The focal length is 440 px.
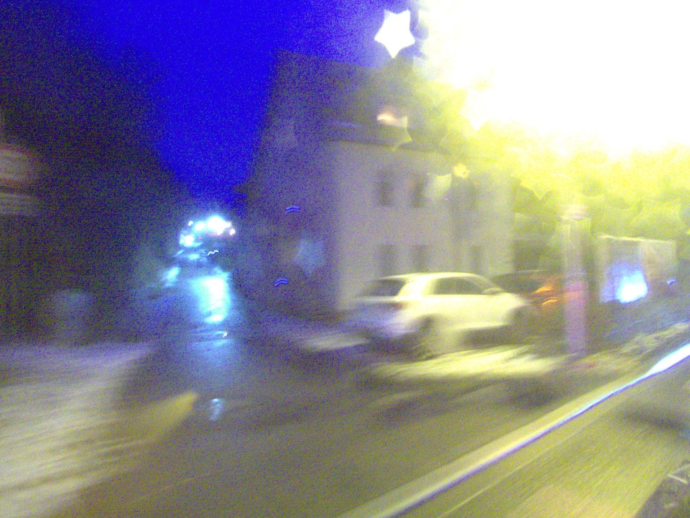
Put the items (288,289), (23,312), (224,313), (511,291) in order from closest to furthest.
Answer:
(511,291) → (23,312) → (224,313) → (288,289)

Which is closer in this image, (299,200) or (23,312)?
(23,312)

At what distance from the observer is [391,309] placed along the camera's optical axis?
26.4ft

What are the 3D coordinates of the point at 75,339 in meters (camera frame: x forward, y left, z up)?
(12.39, 7.69, -2.22)

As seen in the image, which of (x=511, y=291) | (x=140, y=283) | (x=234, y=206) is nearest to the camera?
(x=511, y=291)

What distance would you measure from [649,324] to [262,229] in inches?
625

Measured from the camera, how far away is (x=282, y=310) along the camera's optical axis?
2040cm

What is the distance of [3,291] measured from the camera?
10553 millimetres

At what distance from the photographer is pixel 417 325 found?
26.2 ft

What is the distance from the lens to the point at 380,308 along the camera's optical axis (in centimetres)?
823

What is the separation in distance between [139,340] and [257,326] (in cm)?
406

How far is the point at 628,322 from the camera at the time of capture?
28.2 feet

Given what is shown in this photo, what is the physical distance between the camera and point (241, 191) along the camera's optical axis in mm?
27778

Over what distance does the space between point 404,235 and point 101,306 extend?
12.6 metres

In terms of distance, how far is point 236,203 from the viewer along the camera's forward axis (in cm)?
6898

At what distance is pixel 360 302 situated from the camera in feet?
28.8

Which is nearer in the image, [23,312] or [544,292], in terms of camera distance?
[544,292]

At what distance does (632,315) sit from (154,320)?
1739cm

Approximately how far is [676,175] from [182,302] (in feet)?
75.4

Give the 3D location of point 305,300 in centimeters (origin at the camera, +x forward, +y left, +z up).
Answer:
(1718, 155, -153)

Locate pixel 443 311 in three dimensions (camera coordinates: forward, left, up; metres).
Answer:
(8.31, -1.81, -0.93)

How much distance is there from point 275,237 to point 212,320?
4.39m

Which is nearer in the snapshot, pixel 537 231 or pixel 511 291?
pixel 511 291
